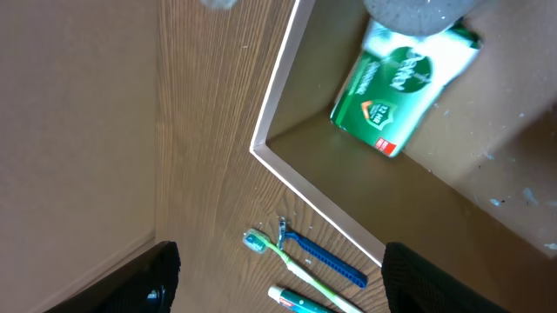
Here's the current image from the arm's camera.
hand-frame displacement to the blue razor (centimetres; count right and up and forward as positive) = +8, -17, +16
